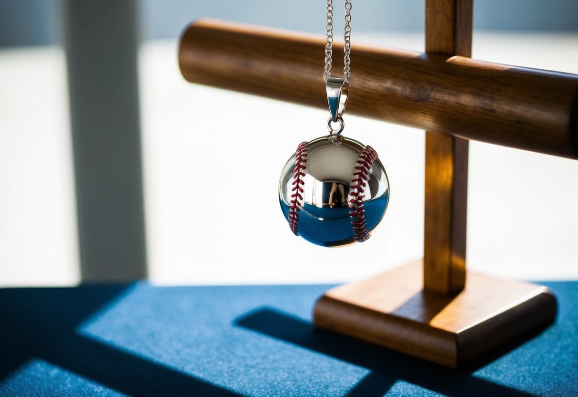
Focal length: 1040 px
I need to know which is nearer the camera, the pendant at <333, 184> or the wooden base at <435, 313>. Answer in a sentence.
Comparing the pendant at <333, 184> with the wooden base at <435, 313>, the nearer to the camera is the pendant.
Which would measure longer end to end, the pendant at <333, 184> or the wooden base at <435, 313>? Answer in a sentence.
In actual size, the bigger of the wooden base at <435, 313> and the pendant at <333, 184> is the wooden base.
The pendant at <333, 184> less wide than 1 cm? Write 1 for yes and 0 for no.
0
